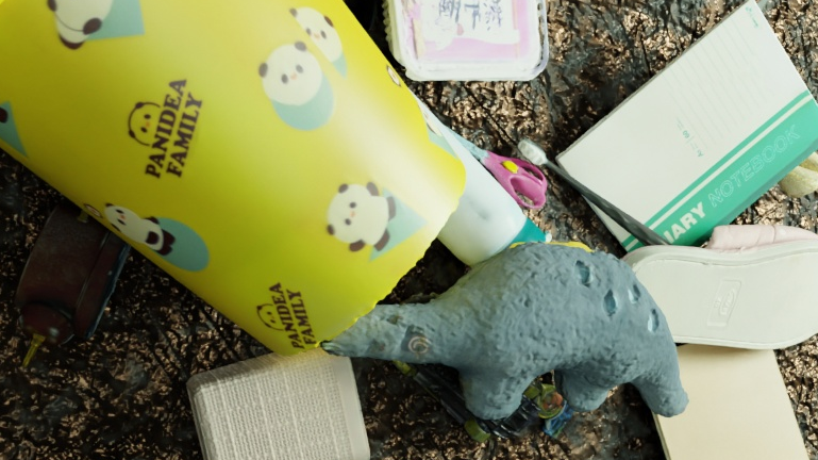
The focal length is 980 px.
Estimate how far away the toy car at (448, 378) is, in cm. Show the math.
Edge pixels: (410, 299), (532, 426)
Physical size ≈ 14.4 cm
Size in the image = √((532 − 410)² + (426 − 299)²) = 176 px
Depth = focal length × physical size / size in the image = 980 × 14.4 / 176 = 80.2 cm
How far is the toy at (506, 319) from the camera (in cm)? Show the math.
Edge pixels: (322, 347), (674, 342)
Physical size ≈ 26.8 cm
Size in the image = √((674 − 322)² + (347 − 342)²) = 352 px
Depth = focal length × physical size / size in the image = 980 × 26.8 / 352 = 74.6 cm
